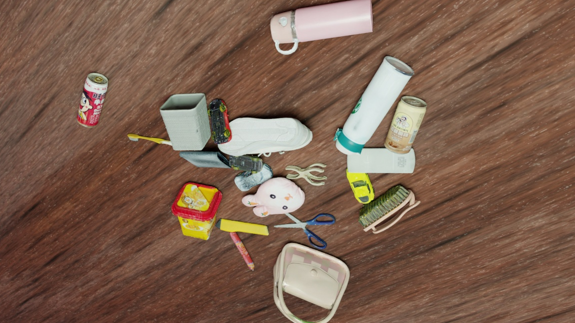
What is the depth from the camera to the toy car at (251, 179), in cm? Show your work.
Opposite edges: (236, 185), (271, 167)
Actual span parallel to the image plane: about 9.9 cm
Apparent span = sqrt((271 - 236)^2 + (185 - 167)^2) = 39 px
Focal length: about 460 px
Distance from the camera = focal length * actual span / apparent span = 460 * 9.9 / 39 = 116.8 cm
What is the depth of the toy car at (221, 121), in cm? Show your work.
Opposite edges: (216, 98), (222, 143)
Actual span parallel to the image plane: about 10.8 cm
Apparent span = sqrt((222 - 216)^2 + (143 - 98)^2) = 45 px
Distance from the camera = focal length * actual span / apparent span = 460 * 10.8 / 45 = 110.4 cm
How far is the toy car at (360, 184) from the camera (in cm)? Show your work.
Opposite edges: (347, 169), (360, 203)
Actual span parallel to the image plane: about 8.8 cm
Apparent span = sqrt((360 - 347)^2 + (203 - 169)^2) = 36 px
Distance from the camera = focal length * actual span / apparent span = 460 * 8.8 / 36 = 112.4 cm
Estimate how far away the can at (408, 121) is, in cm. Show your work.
Opposite edges: (416, 96), (395, 152)
Actual span parallel to the image plane: about 12.8 cm
Apparent span = sqrt((416 - 395)^2 + (152 - 96)^2) = 60 px
Distance from the camera = focal length * actual span / apparent span = 460 * 12.8 / 60 = 98.1 cm
